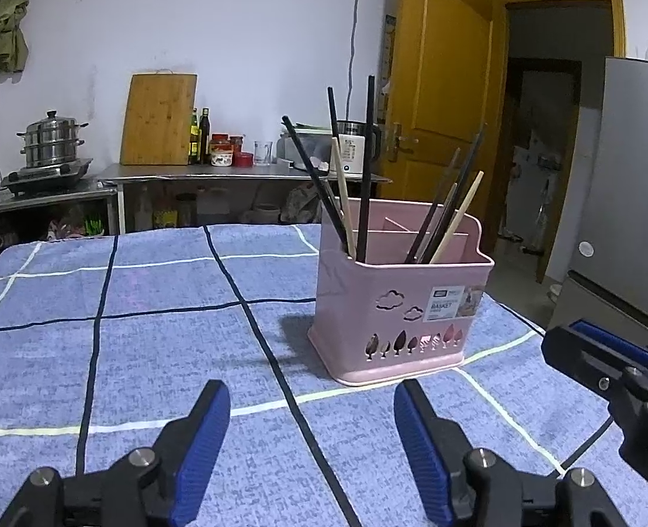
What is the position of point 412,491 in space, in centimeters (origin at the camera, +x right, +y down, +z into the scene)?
(5.8, 14.2, 19.0)

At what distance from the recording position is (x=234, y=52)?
4.832 feet

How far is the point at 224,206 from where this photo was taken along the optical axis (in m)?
1.62

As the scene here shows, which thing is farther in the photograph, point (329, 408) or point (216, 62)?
point (216, 62)

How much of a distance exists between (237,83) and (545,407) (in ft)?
5.66

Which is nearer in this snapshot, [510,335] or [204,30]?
[510,335]

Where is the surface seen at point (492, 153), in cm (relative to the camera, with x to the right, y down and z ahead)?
(99.8, -66.4, 189.8)

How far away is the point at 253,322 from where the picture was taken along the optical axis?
0.36 metres

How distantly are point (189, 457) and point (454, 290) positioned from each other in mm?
268

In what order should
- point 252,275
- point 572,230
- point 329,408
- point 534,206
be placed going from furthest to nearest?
point 534,206 > point 572,230 > point 252,275 > point 329,408

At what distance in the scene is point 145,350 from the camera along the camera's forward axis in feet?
0.96

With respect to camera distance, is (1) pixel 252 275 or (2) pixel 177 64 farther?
(2) pixel 177 64

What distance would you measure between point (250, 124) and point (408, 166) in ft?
2.58

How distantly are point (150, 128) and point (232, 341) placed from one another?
1.44m

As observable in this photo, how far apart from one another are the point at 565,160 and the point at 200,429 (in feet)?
10.66

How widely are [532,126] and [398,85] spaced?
8.360ft

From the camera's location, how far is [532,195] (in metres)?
3.50

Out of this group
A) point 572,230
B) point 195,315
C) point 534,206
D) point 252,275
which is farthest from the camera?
point 534,206

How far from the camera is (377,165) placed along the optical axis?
162.3 centimetres

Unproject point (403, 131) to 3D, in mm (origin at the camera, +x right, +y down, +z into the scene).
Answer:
(374, -621, 1587)

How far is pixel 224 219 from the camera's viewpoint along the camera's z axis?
1.63 m

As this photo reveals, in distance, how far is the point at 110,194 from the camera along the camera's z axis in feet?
3.50

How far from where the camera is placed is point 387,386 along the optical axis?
0.29 m
